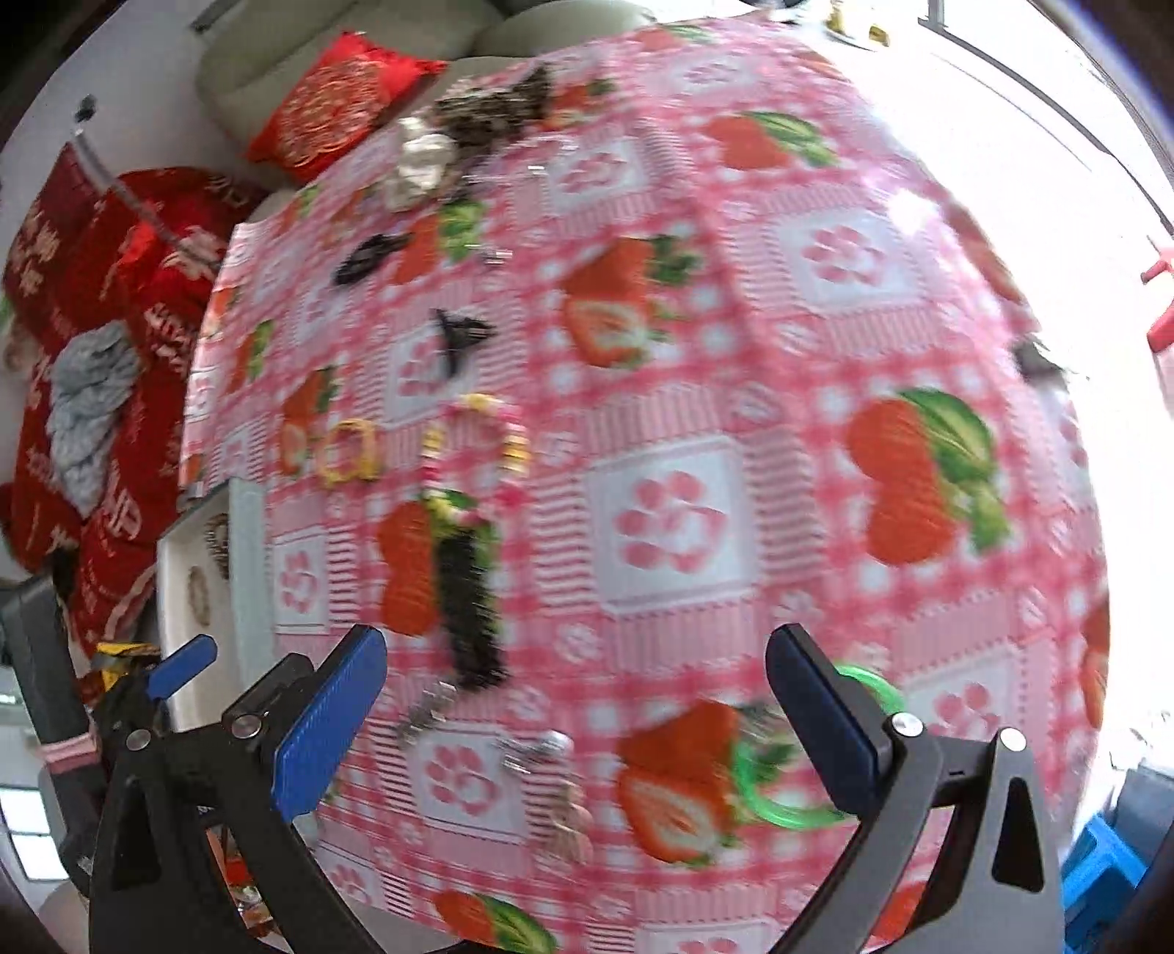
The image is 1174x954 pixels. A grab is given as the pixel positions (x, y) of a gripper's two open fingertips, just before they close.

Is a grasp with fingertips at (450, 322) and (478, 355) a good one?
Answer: Yes

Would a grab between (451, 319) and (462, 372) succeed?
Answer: Yes

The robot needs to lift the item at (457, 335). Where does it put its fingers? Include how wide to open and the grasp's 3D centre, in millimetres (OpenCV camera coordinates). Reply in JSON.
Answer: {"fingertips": [[431, 330], [501, 353]], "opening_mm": 61, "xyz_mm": [-65, -94, 247]}

